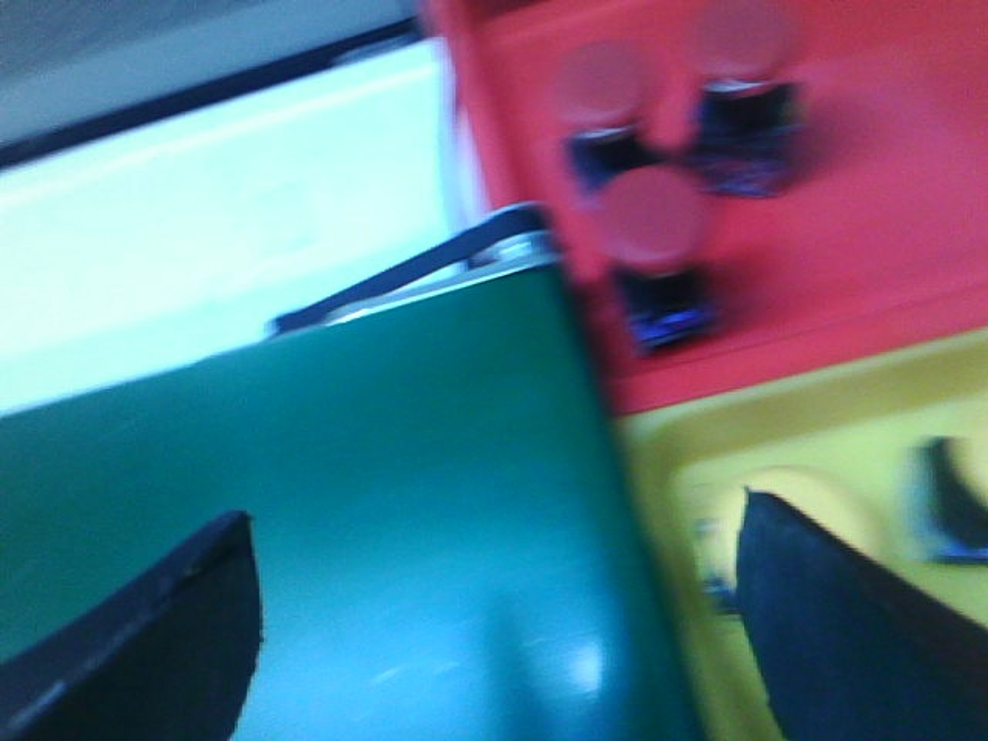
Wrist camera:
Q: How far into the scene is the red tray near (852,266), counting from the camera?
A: Looks like 29.5 cm.
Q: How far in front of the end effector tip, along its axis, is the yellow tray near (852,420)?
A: About 14.8 cm, forward only.
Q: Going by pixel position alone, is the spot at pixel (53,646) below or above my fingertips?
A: In the picture, the spot at pixel (53,646) is below the fingertips.
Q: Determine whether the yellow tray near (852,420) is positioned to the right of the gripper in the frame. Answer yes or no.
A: Yes.
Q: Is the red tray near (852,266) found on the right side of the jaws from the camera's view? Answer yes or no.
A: Yes.
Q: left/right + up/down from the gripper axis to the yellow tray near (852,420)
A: Shift 12.4 cm to the right and 4.7 cm down.
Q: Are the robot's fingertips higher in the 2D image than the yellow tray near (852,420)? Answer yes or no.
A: No.
